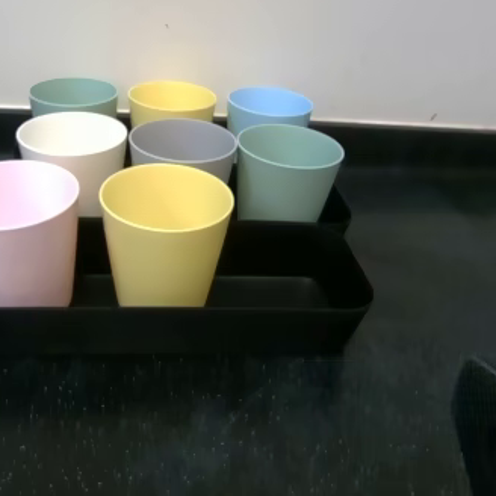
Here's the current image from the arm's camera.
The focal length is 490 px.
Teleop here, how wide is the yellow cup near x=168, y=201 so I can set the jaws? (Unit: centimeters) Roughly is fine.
6 cm

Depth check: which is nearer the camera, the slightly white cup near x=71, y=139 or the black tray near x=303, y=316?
The black tray

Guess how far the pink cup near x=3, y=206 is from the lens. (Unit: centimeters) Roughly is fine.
29 cm

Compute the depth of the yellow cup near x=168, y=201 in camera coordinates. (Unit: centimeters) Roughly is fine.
31 cm

